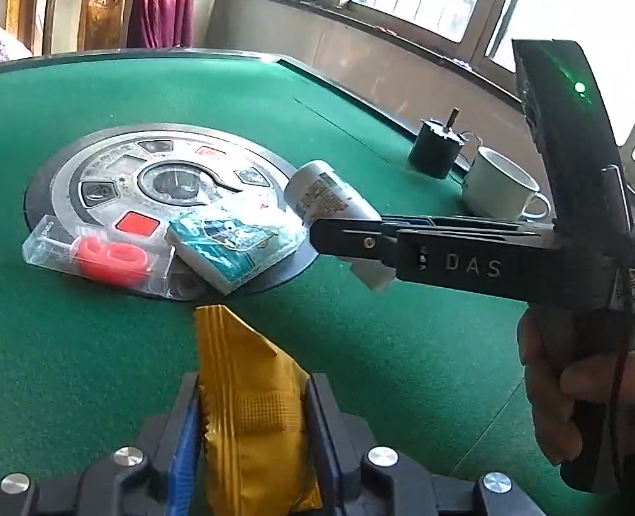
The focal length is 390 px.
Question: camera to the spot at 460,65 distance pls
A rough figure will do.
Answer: About 112 centimeters.

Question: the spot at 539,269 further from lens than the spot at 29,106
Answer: No.

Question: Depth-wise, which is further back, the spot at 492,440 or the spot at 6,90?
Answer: The spot at 6,90.

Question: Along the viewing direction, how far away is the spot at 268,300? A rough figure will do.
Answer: About 22 centimeters.

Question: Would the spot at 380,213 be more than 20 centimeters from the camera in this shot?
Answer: Yes.

